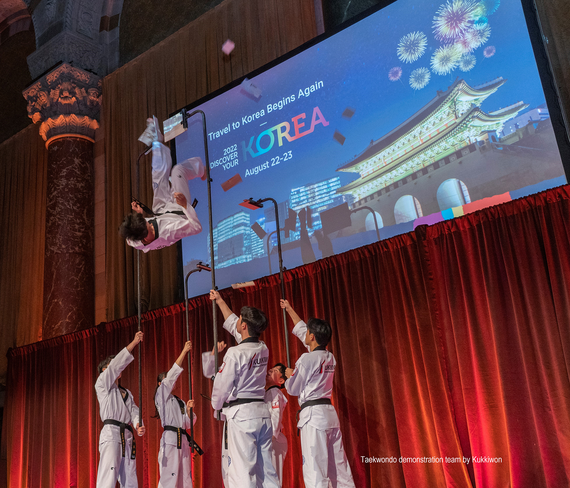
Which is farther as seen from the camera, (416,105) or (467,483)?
(416,105)

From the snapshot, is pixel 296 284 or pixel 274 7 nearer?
pixel 296 284

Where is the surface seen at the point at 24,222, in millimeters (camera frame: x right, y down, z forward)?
(-4234, -349, 8828)

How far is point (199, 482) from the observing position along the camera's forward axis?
5.52 metres

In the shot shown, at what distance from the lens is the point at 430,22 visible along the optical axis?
5.02m

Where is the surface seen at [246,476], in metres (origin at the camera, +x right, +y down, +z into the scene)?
(-0.24, 1.44, 3.37)

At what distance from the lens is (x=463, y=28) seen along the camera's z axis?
15.8ft

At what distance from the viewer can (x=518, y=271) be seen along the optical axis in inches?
164

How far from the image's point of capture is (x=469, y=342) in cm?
422

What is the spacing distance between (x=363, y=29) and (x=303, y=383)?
3569 millimetres

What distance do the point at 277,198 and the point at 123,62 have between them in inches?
177

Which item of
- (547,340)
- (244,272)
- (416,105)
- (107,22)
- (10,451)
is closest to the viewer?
(547,340)

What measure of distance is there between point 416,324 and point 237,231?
91.9 inches

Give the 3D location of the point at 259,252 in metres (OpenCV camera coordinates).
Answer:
(-0.27, 0.09, 5.79)

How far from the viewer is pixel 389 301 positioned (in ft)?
15.4

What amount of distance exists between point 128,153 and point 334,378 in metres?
4.61

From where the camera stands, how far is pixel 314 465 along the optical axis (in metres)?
3.65

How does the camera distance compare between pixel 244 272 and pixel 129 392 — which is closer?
pixel 129 392

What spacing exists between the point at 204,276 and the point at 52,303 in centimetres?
251

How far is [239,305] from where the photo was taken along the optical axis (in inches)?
225

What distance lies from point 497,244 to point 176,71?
16.8ft

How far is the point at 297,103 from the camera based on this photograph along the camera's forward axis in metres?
5.78

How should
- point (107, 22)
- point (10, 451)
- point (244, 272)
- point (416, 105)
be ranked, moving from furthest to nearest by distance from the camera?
point (107, 22) > point (10, 451) > point (244, 272) > point (416, 105)
